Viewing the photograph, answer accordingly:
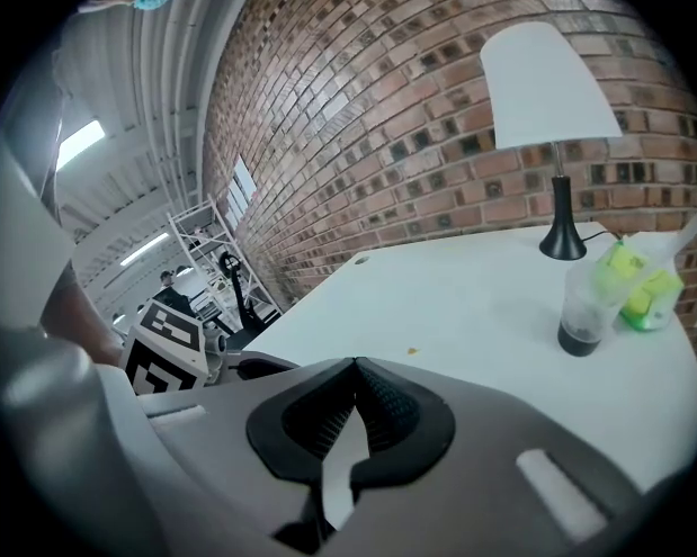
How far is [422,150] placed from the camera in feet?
1.193

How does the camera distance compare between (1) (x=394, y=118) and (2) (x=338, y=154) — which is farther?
(2) (x=338, y=154)

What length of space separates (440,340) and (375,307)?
0.151 meters

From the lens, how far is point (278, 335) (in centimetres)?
40.8

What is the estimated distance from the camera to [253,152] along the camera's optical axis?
79.0 cm

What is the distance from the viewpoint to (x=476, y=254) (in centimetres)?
31.2

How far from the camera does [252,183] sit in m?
0.982

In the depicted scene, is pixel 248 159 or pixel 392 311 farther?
pixel 248 159

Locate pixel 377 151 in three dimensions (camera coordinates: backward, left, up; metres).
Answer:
(-0.438, -0.086, 0.386)

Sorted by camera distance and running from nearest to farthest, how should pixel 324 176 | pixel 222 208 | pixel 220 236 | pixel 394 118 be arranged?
pixel 394 118
pixel 324 176
pixel 222 208
pixel 220 236

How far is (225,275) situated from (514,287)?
149.4cm

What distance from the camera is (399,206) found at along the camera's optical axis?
19.93 inches

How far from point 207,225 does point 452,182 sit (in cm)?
313.4

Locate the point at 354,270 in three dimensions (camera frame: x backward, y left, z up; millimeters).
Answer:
(-563, -19, 26)

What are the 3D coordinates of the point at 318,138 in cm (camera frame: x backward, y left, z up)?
(-52.4, 11.8, 52.0)

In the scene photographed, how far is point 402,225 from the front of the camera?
0.540 metres

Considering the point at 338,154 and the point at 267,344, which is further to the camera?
the point at 338,154

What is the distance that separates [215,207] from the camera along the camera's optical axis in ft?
6.029

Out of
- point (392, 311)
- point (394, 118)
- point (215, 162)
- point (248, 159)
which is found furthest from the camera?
point (215, 162)

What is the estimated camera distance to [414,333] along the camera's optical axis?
0.231 m

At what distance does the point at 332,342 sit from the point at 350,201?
51.8 cm

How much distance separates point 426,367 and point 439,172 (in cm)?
45.9

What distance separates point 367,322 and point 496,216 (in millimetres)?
424
